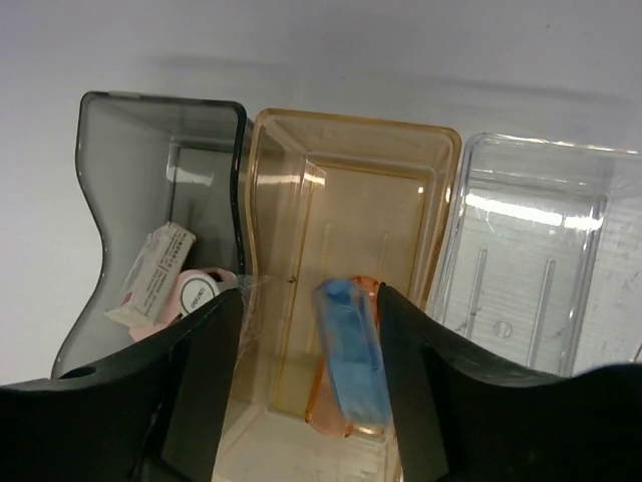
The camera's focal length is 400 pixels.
Compute the norm of the vector from the spot at pixel (447, 319) to the spot at pixel (392, 337). Measure in centimetres. -> ~9.6 cm.
Camera distance of the spot at pixel (392, 337), in centimetres? -> ~11.8 cm.
How far is the spot at pixel (447, 319) from where the picture was taken, in centimetres? -> ~20.3 cm.
In the actual world, the spot at pixel (184, 98) is how far from the spot at pixel (575, 31), in centimetres? -> ~18.8 cm.
Where along the depth axis is the spot at pixel (144, 125), counting from the camera, in centimetres? -> ~19.8 cm.
